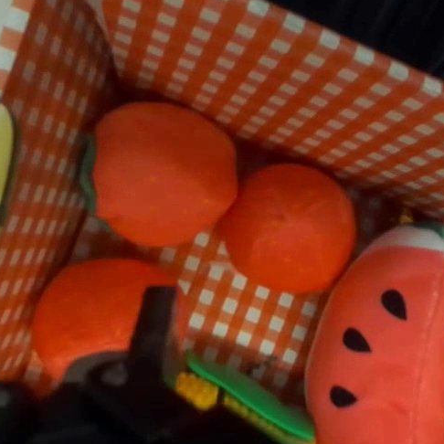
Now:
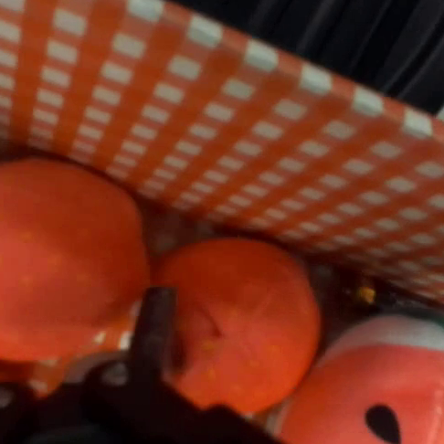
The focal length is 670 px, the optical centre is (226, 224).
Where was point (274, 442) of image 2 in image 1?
on the gripper
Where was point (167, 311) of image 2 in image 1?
on the gripper
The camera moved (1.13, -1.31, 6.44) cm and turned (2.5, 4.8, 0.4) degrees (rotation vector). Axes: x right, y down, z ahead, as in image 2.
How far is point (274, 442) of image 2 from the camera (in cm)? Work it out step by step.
In image 1: it moves with the camera, so can't triangulate
Estimated depth ≈ 9.2 cm
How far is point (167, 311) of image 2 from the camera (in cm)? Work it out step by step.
In image 1: it moves with the camera, so can't triangulate
Estimated depth ≈ 14.1 cm
